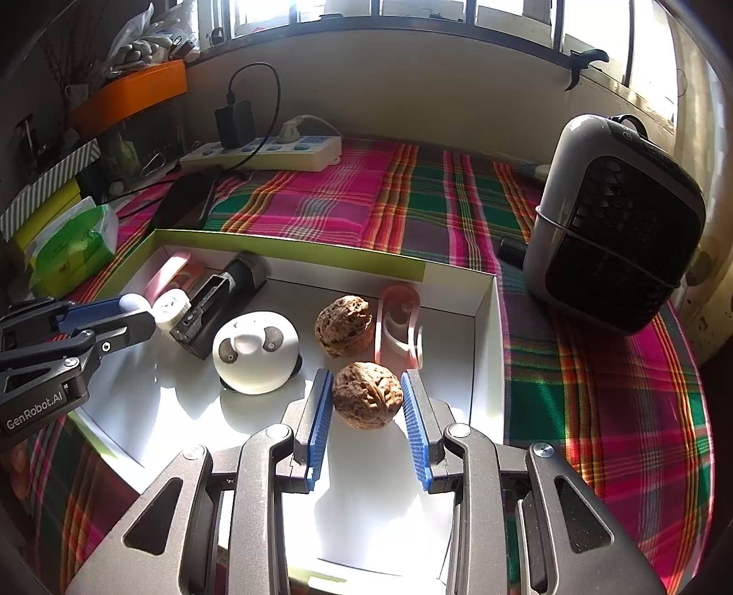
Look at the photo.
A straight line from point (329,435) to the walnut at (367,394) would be 31 millimetres long.
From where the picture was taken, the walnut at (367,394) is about 105 millimetres away.
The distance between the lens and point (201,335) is 132 millimetres.
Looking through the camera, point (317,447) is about 78 millimetres away.
